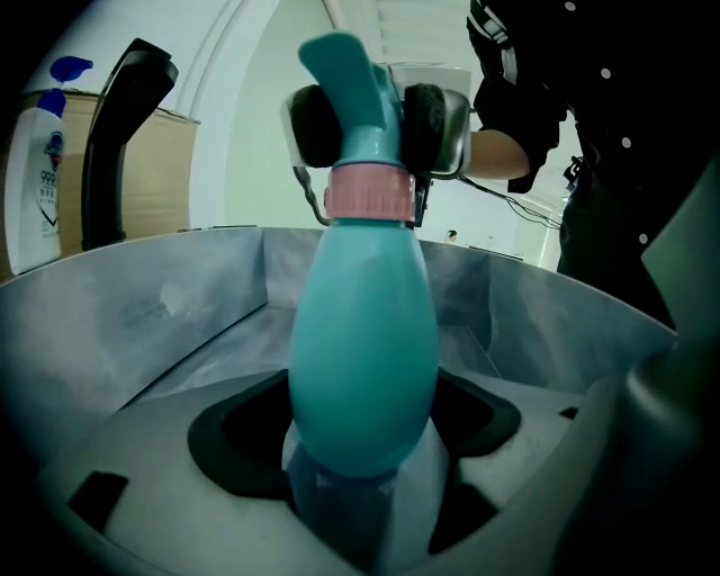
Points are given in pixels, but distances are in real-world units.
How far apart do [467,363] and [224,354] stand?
28.4cm

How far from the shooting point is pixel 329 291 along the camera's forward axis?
5.5cm

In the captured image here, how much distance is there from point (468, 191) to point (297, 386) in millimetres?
4102

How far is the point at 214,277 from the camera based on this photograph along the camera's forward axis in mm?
169

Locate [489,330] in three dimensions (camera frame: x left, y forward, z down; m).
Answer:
(-0.171, 0.191, 0.059)

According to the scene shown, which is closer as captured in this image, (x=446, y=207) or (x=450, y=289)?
(x=450, y=289)

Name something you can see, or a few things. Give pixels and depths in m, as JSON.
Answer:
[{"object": "spray bottle", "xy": [362, 360], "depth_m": 0.051}]

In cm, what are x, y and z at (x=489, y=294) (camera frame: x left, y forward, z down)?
(-17.8, 20.4, 1.1)

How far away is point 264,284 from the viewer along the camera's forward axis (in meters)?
0.269

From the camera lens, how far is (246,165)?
0.473 m

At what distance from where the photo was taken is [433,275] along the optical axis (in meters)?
0.230

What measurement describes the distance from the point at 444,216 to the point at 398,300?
12.280 ft

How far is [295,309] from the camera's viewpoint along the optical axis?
0.274m

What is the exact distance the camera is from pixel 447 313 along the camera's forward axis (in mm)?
243

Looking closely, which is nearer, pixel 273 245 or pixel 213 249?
pixel 213 249

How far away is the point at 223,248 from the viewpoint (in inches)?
6.93

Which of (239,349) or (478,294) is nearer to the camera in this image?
(239,349)

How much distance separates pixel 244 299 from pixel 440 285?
29.1 centimetres
